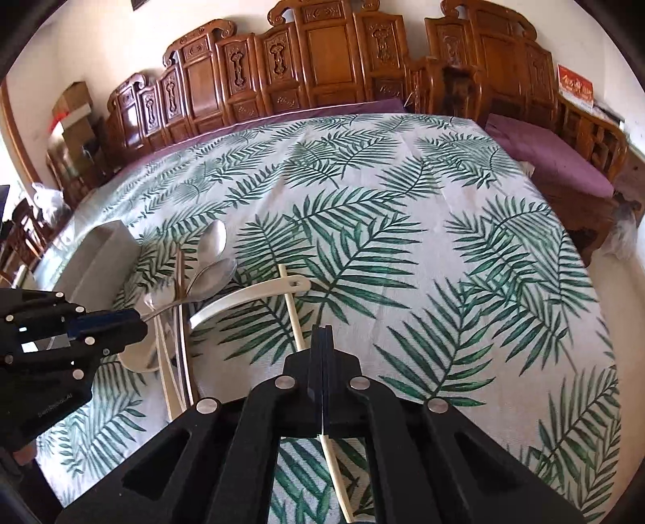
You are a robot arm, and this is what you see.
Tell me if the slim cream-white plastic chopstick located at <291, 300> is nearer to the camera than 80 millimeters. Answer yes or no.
No
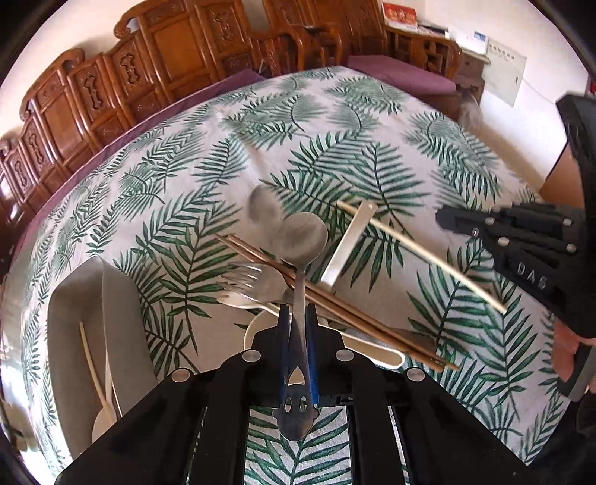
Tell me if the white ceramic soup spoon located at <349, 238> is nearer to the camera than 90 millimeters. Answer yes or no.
No
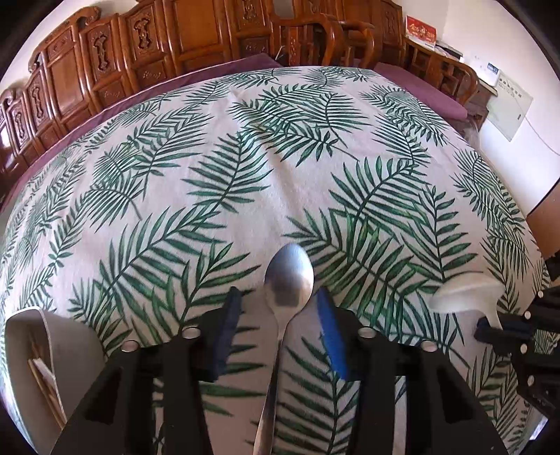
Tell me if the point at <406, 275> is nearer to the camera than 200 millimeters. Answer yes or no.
Yes
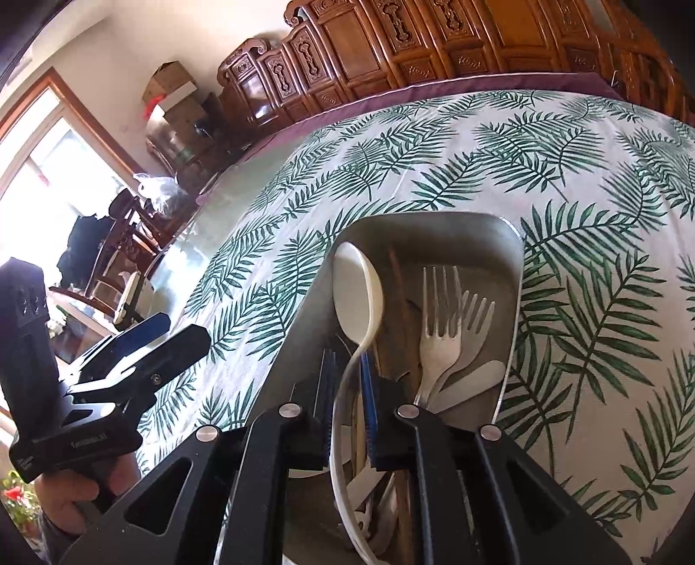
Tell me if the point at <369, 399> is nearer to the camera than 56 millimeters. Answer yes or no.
No
